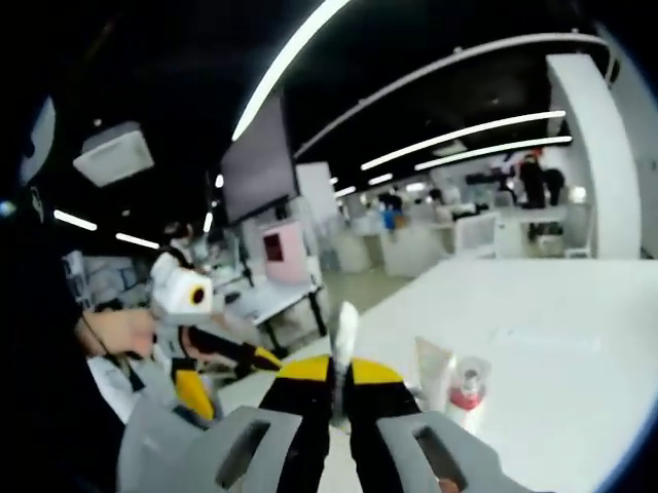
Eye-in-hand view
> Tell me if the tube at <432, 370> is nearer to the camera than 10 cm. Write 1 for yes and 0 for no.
0
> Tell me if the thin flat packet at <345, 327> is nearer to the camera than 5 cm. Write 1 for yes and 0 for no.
0
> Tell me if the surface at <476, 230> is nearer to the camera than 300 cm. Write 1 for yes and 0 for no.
1
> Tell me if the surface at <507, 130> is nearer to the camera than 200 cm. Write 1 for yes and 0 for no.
0
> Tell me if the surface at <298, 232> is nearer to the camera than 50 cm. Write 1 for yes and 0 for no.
0
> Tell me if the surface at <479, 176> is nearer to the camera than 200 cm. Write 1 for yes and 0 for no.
0
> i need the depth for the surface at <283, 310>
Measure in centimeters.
65.2
